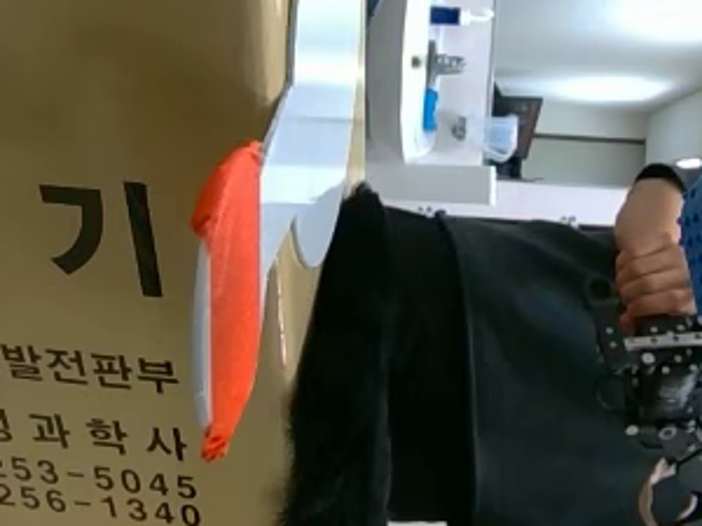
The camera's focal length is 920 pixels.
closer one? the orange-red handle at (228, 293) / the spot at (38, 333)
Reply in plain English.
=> For the orange-red handle at (228, 293) versus the spot at (38, 333), closer to the camera is the orange-red handle at (228, 293).
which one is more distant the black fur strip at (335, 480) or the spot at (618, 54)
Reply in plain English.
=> Of the black fur strip at (335, 480) and the spot at (618, 54), the camera is farther from the spot at (618, 54).
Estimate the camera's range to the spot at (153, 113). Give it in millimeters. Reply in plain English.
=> The spot at (153, 113) has a depth from the camera of 114 mm.
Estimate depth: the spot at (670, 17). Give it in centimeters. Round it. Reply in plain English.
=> The spot at (670, 17) is at a depth of 259 cm.
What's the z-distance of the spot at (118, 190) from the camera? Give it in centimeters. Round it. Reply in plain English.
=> In camera coordinates, the spot at (118, 190) has a depth of 12 cm.
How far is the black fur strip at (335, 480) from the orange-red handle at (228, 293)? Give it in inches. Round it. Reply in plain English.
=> The real-world distance between the black fur strip at (335, 480) and the orange-red handle at (228, 293) is approximately 3 in.
